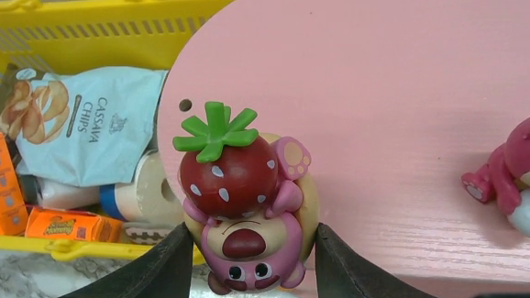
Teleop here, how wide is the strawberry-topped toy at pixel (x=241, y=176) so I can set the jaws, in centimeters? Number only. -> 4.8
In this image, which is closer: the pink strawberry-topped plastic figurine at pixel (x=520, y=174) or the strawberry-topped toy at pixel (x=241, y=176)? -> strawberry-topped toy
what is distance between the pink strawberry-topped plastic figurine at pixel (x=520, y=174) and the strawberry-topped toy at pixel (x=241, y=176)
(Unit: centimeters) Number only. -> 10.9
